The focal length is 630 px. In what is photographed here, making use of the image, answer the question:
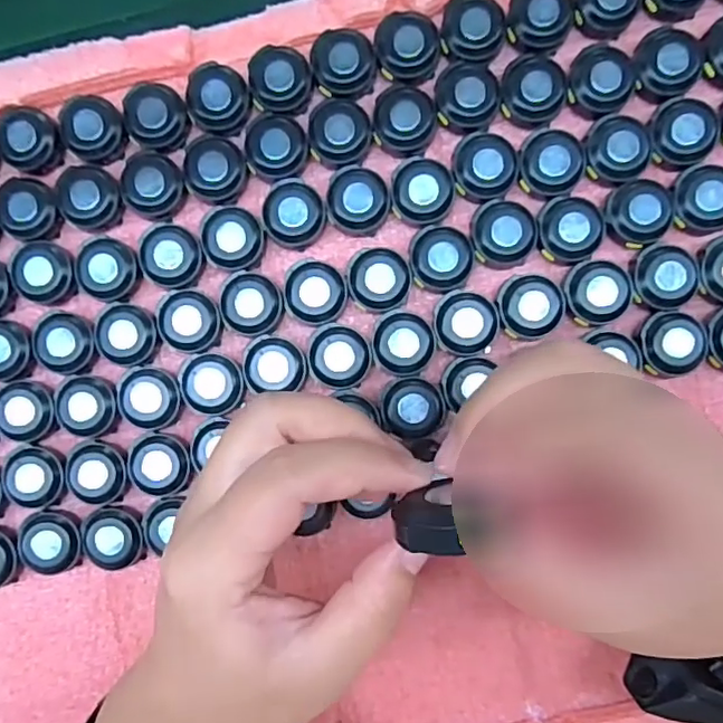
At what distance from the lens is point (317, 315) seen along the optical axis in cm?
29.9

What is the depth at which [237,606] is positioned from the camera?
0.557ft

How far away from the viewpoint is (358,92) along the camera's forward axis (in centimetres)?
31.0

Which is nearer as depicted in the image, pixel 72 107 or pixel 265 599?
pixel 265 599

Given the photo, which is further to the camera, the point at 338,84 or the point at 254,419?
the point at 338,84

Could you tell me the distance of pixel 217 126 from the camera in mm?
307

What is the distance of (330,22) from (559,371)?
224 mm

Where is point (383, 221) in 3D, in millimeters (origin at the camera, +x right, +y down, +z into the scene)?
(10, -65, 309)

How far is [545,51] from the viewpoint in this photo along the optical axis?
31.0cm

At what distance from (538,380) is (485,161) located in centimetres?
15.8

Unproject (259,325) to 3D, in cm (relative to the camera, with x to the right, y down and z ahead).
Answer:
(-4.8, -1.5, 29.7)

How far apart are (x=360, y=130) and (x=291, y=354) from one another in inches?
4.25

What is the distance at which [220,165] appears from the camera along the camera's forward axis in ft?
0.992

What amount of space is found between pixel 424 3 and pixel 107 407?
9.31 inches

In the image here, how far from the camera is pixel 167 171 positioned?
304mm

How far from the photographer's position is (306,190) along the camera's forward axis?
11.91 inches

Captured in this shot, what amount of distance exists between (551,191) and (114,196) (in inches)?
7.99

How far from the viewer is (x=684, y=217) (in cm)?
30.0

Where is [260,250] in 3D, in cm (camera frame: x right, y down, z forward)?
(-4.8, -5.0, 30.1)

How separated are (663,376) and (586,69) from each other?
0.471 feet
